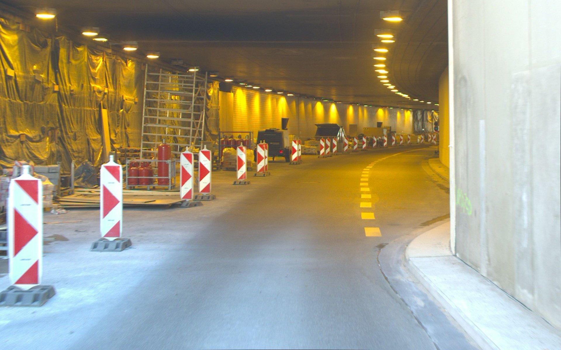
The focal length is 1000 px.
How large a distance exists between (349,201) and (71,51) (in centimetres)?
921

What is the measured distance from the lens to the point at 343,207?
21.8 metres

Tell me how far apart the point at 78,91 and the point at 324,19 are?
7.76 meters

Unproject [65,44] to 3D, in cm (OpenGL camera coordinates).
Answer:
(-573, 339, -2686)

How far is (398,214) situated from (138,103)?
17206 millimetres

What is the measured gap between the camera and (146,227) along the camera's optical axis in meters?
17.1

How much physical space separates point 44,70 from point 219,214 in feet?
26.1

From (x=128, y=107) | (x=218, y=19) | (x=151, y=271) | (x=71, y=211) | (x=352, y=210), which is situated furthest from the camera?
(x=128, y=107)

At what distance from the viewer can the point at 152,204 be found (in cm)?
2112

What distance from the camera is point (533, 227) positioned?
8.52 meters

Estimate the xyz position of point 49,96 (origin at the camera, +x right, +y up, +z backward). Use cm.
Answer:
(-590, 191, -2576)

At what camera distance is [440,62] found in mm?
40029

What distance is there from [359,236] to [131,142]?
63.4 feet

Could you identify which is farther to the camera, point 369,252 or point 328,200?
point 328,200

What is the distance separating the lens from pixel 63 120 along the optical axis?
87.6 feet

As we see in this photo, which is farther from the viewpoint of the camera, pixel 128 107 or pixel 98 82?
pixel 128 107

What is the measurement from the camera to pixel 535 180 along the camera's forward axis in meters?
8.46

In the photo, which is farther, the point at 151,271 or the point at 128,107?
the point at 128,107

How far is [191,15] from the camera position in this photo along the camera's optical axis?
24.7 m

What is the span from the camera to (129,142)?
34089 mm

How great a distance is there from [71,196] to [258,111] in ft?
129

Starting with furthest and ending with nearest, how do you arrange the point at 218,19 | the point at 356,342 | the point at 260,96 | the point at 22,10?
1. the point at 260,96
2. the point at 218,19
3. the point at 22,10
4. the point at 356,342

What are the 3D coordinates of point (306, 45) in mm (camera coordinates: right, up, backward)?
(922, 4124, -32949)
